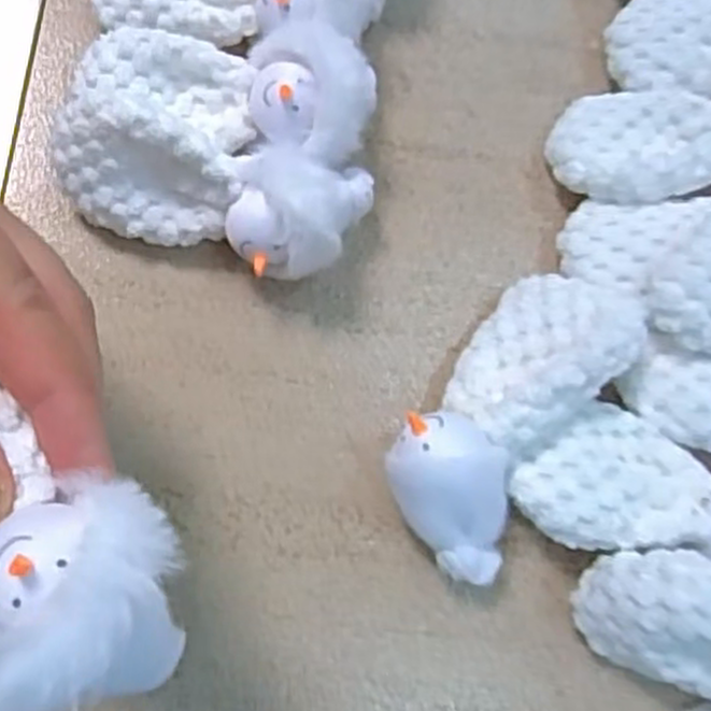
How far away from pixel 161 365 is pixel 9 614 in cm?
11.6

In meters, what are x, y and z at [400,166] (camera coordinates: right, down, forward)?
(0.013, -0.061, 0.271)

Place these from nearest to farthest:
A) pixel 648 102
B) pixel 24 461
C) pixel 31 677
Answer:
pixel 31 677
pixel 24 461
pixel 648 102

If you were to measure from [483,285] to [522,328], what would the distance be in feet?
0.085

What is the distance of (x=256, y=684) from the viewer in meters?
0.230

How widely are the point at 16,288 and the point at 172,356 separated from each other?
0.097 m

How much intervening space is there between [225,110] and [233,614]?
147 mm

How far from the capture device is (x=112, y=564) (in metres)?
0.138

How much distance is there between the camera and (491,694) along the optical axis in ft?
0.798

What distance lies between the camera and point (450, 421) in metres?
0.232

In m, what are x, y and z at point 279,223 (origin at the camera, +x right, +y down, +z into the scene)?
(-0.022, -0.037, 0.226)

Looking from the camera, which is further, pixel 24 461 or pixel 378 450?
pixel 378 450

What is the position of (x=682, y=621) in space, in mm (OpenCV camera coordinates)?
(75, 63, 223)

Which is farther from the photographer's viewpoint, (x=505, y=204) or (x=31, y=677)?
(x=505, y=204)

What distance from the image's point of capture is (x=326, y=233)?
0.226 metres

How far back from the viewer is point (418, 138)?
274 millimetres

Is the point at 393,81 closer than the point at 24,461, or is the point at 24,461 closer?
the point at 24,461

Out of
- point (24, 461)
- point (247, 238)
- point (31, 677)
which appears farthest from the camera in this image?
point (247, 238)

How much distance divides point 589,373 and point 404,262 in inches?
2.51

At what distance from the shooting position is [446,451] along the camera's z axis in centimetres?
22.4

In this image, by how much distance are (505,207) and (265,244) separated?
8.5 centimetres

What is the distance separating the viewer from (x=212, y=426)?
0.243 m

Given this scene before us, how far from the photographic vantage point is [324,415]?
25.0 centimetres
